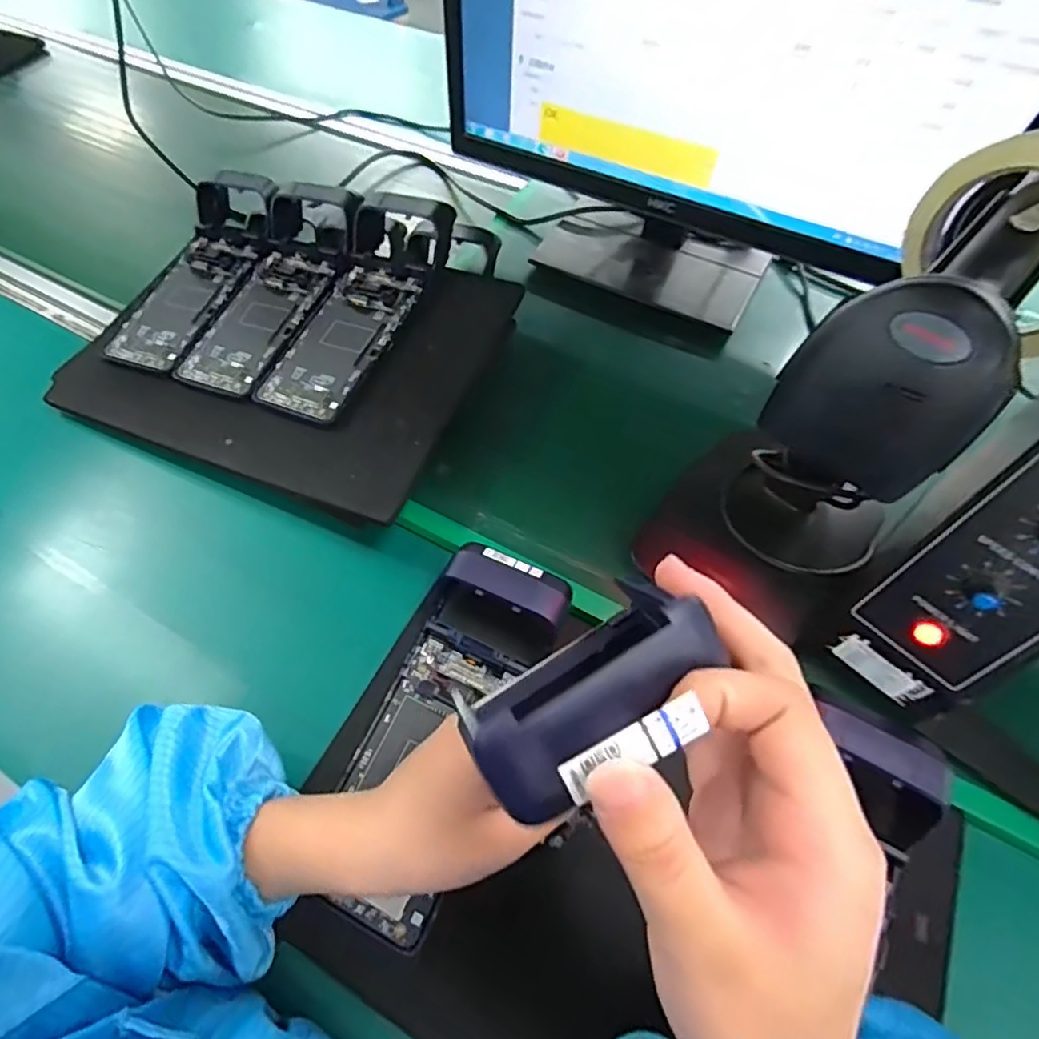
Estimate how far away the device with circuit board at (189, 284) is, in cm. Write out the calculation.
Endpoints: (256, 175), (143, 369)
Physical size ≈ 20.1 cm
Size in the image = √((256 - 143)² + (369 - 175)²) = 225 px
Focal length ≈ 600 px
Depth = focal length × physical size / size in the image = 600 × 20.1 / 225 = 53.6 cm
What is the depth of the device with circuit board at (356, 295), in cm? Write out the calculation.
Endpoints: (422, 197), (298, 417)
Physical size ≈ 20.7 cm
Size in the image = √((422 - 298)² + (417 - 197)²) = 253 px
Depth = focal length × physical size / size in the image = 600 × 20.7 / 253 = 49.1 cm
